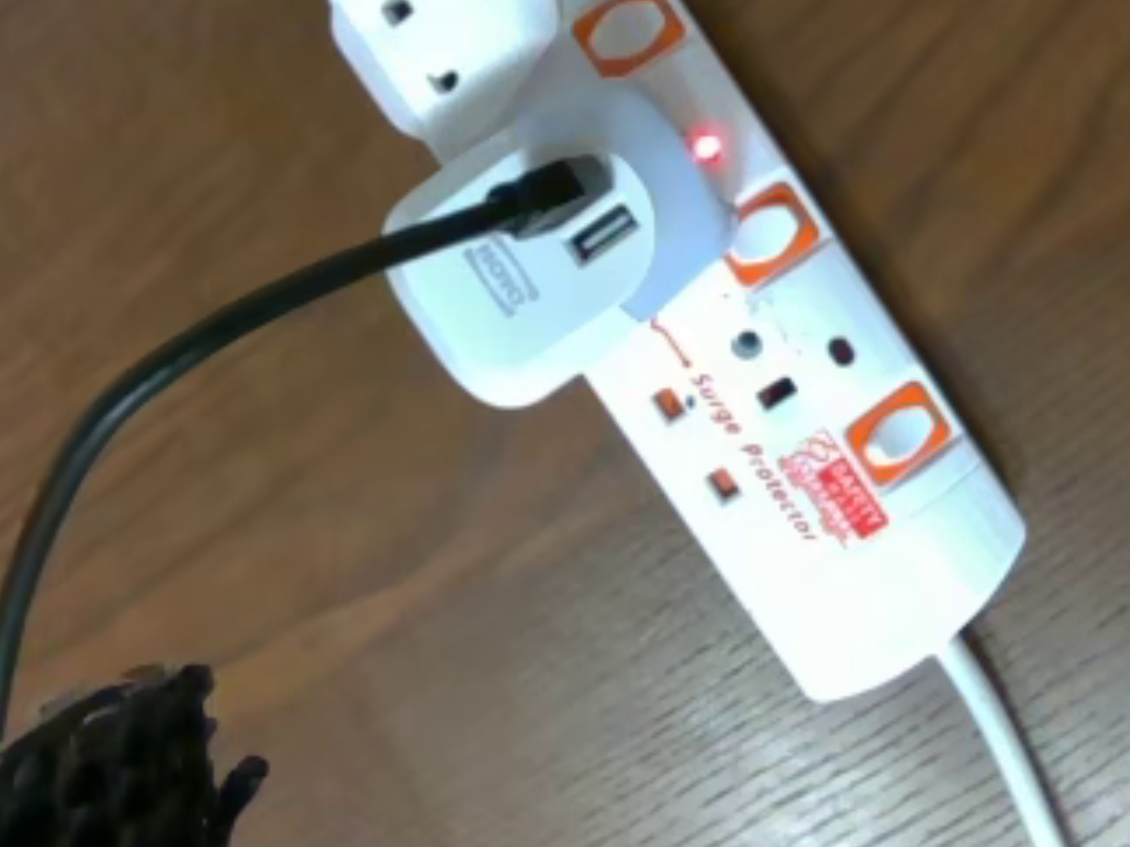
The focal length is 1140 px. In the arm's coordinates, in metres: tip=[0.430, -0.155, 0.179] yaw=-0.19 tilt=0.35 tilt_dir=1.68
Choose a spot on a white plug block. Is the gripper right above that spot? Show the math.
White plug block: at (778, 404)
Spot straight below the gripper: (811, 400)
Gap right in the image ≈ -0.007 m
Gap up in the image ≈ 0.000 m
Image right, in the arm's axes = (cos(yaw), sin(yaw)) = (cos(-0.19), sin(-0.19)) = (0.982, -0.189)
Image up, in the arm's axes = (-sin(yaw), cos(yaw)) = (0.189, 0.982)
Move = gap right × image right + gap up × image up = -0.007 × (0.982, -0.189) + 0.000 × (0.189, 0.982) = (-0.007, 0.001) m
New position = tip + move = (0.430, -0.155) + (-0.007, 0.001) = (0.423, -0.154) m
Distance to move = √((-0.007)² + 0.001²) = 0.007 m
Lined up (within 0.02 m)? 0.007 < 0.02, so yes
